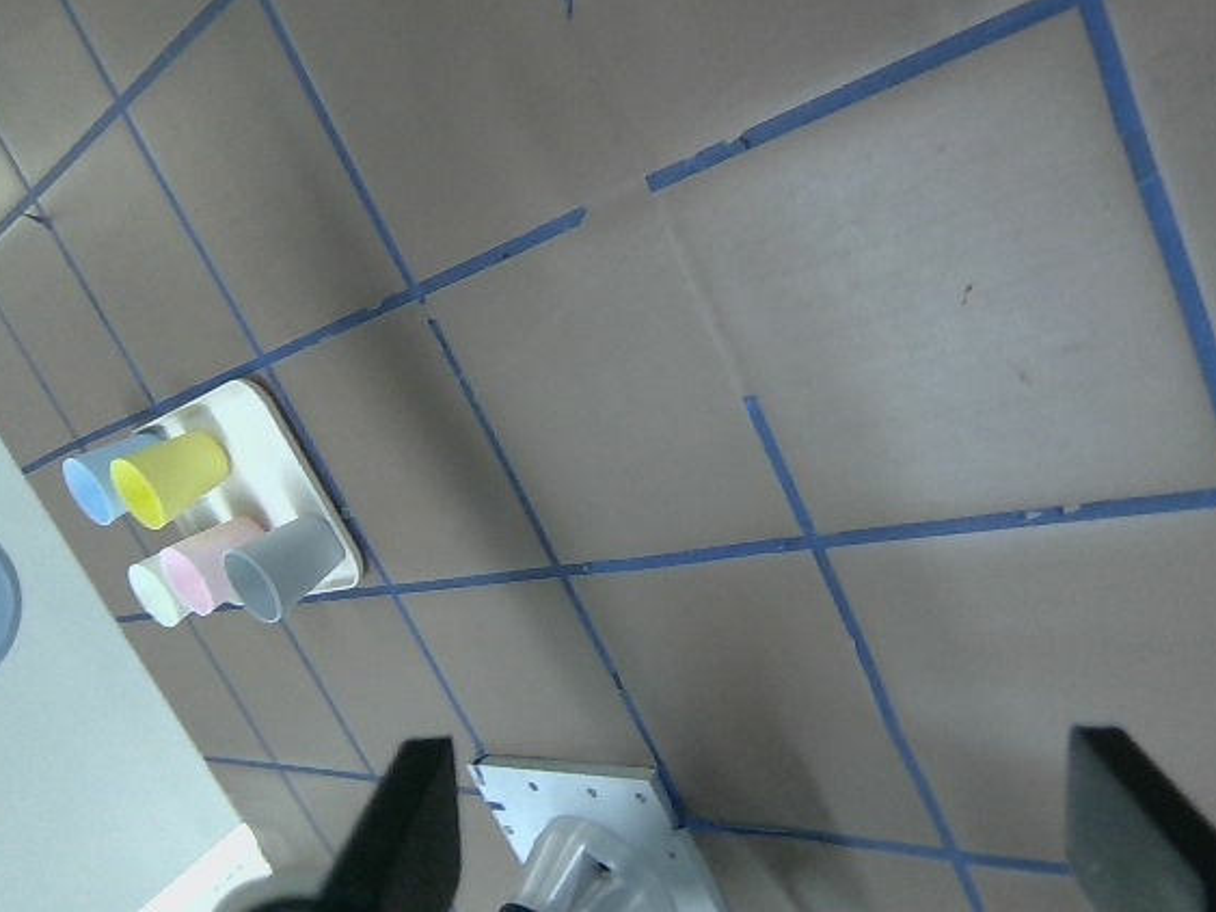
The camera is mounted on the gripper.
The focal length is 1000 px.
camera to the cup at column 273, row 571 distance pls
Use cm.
87.5 centimeters.
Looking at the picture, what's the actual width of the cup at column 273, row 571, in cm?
6.2 centimeters.
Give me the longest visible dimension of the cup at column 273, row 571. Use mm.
103 millimeters.
